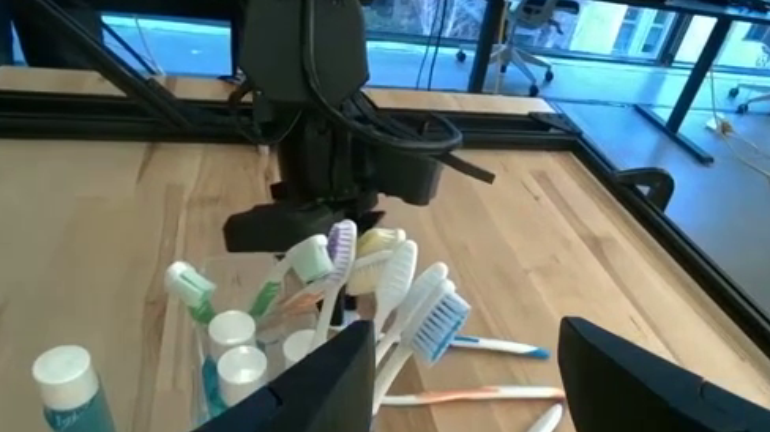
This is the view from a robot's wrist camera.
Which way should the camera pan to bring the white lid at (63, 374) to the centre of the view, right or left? Left.
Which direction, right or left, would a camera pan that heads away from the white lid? Right.
